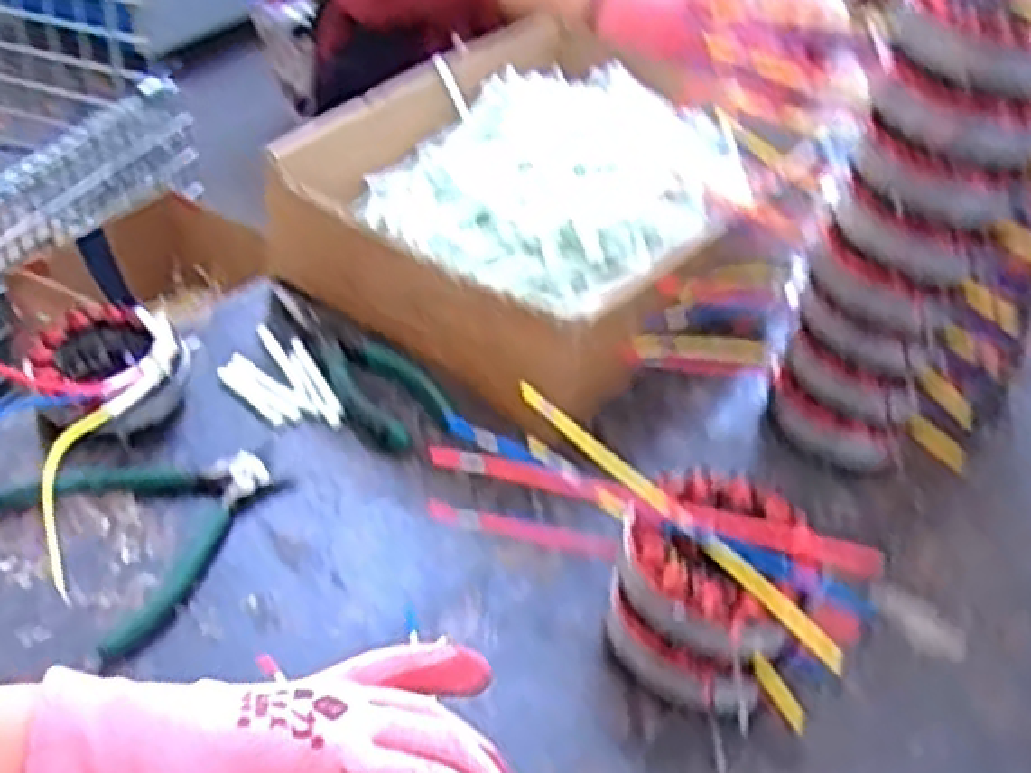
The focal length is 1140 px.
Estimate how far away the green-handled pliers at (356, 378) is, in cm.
68.5
